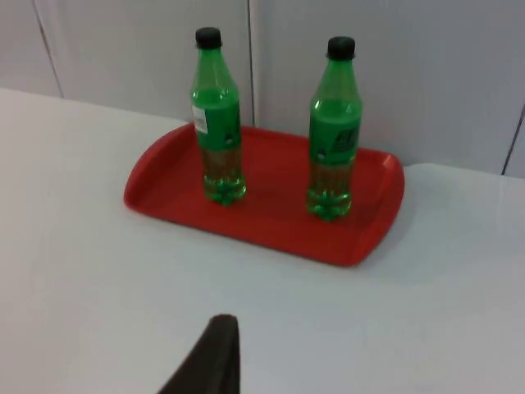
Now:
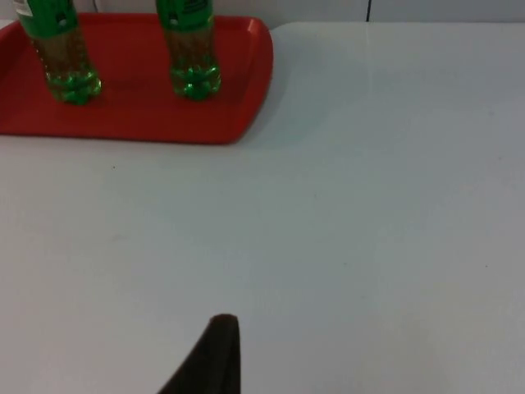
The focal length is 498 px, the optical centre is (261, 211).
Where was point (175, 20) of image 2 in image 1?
[322, 155]
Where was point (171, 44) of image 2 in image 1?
[314, 171]
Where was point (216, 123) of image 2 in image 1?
[338, 245]
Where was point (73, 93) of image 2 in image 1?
[220, 195]
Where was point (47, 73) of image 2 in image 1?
[205, 176]
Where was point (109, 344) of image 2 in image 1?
out of view
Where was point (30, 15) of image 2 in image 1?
[206, 132]
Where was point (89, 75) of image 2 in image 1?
[238, 182]
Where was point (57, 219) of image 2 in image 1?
[185, 304]
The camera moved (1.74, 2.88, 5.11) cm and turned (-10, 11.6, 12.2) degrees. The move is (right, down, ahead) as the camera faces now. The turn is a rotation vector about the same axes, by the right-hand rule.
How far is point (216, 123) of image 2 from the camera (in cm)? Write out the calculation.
In image 1: (338, 245)
Lens distortion: small
Corrected for the turn = (338, 245) rotated by (10, -11.6, -12.2) degrees = (233, 152)
Disparity in y = 152 - 123 = 29 px
Pixels from centre = 152 - 211 = -59 px
Depth = (focal length * move down - pixels from centre * move ahead) / disparity = (498 * 2.88 - (-59) * 5.11) / 29 = (1434.24 - (-301.49)) / 29 = 1735.73 / 29 = 59.9 cm
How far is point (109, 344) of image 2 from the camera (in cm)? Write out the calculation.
In image 1: out of view, so can't triangulate
Estimated depth ≈ 42.3 cm
